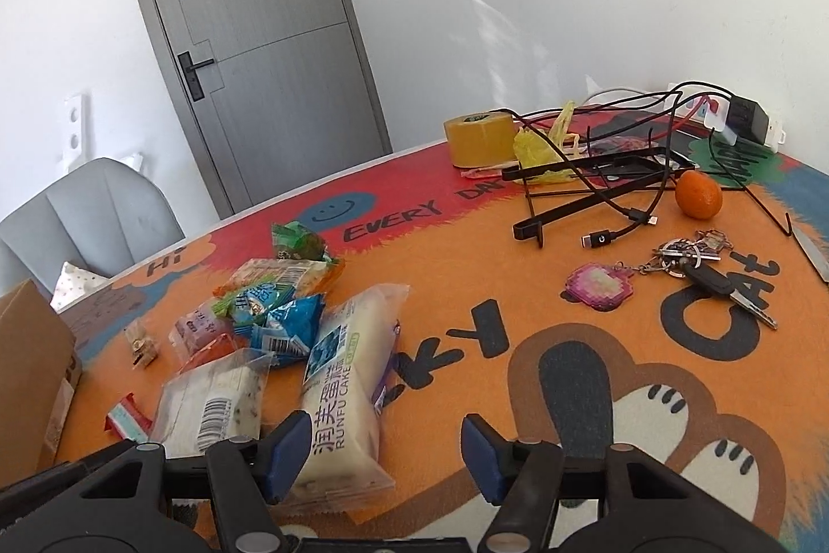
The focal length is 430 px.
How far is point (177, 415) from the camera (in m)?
0.167
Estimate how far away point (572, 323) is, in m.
0.220
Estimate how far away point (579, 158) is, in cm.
36.0
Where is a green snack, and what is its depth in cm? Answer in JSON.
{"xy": [293, 241], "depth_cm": 30.5}
